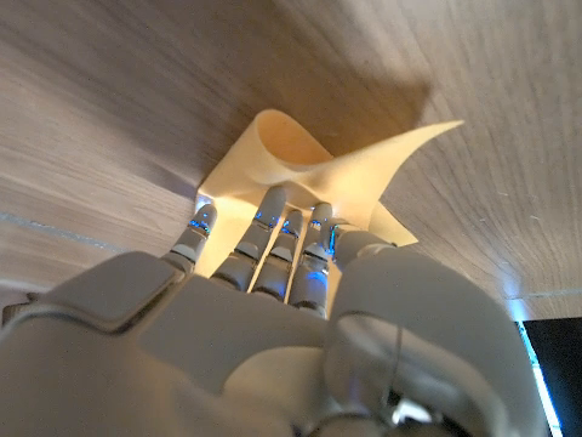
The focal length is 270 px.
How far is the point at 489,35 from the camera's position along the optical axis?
0.10 metres

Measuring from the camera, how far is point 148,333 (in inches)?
2.13

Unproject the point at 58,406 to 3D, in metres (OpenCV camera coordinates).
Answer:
(-0.038, 0.028, 0.041)

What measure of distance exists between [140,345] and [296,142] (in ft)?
0.31

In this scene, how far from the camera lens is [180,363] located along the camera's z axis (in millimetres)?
51

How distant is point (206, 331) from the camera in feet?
0.19

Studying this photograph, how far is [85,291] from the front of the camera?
0.06 metres

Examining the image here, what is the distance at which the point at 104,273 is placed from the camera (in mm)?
61

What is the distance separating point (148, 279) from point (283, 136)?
0.259 feet

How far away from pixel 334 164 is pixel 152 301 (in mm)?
89

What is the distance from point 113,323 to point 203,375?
2.1 cm

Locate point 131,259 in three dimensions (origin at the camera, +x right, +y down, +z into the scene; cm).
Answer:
(-4.1, 1.0, 6.6)

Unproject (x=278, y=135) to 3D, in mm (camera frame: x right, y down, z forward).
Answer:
(-6, -33, 118)

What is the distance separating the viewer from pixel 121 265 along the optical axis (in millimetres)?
64

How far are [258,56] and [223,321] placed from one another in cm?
8.5

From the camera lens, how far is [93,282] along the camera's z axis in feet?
0.19

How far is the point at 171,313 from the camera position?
0.06 meters

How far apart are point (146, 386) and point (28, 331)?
25 mm
